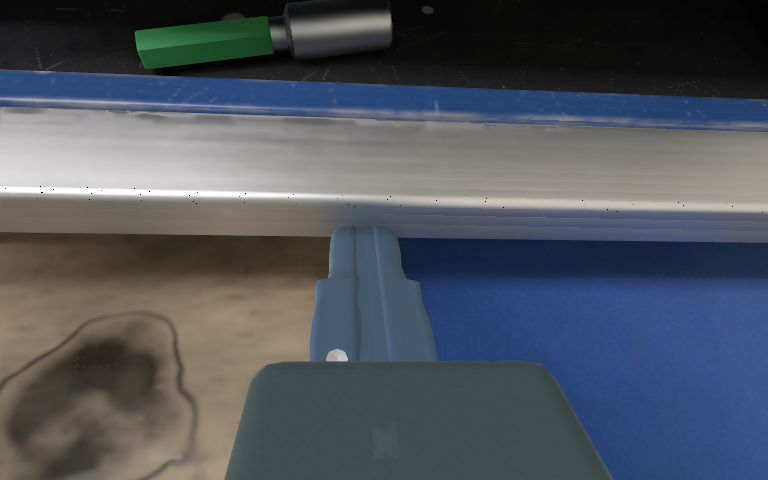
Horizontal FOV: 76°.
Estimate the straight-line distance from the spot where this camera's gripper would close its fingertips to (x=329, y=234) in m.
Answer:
0.013

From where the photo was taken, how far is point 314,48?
0.875ft

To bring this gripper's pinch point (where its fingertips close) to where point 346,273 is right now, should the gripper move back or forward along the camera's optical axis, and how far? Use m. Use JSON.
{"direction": "back", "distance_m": 0.036}

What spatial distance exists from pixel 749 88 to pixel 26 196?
37.6 cm

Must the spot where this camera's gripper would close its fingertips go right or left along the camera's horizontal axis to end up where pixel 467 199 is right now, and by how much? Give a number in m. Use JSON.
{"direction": "right", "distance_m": 0.034}

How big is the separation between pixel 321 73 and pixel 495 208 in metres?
0.165

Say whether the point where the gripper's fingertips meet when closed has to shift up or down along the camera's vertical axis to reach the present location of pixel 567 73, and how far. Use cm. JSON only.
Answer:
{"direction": "up", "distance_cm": 10.4}

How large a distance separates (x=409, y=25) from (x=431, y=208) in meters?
0.193

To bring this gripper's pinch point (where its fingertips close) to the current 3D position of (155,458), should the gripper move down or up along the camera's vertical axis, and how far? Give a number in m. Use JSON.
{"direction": "down", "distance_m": 0.091}

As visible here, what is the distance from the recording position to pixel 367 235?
6.21 inches

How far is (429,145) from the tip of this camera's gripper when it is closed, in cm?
4.2

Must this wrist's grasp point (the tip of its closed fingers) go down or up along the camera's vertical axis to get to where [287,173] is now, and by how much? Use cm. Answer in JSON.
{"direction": "up", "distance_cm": 2.4}

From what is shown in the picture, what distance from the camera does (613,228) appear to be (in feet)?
0.562

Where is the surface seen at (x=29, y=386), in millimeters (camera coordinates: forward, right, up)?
(219, -159, -66)

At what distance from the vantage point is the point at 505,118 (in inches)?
6.75

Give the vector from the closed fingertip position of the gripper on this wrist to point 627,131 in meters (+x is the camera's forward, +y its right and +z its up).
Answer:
(0.007, 0.094, 0.042)

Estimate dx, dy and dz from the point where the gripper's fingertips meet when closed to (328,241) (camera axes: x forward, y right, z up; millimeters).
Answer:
(99, -23, 2)

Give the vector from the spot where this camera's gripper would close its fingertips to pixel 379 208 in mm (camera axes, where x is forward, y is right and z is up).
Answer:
(-13, 6, 13)

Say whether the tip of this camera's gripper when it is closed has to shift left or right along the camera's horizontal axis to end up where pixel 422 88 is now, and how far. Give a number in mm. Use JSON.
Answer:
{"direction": "right", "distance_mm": 21}

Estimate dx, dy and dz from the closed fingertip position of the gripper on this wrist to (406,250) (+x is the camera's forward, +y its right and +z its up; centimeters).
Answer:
(9.4, 1.9, -0.3)
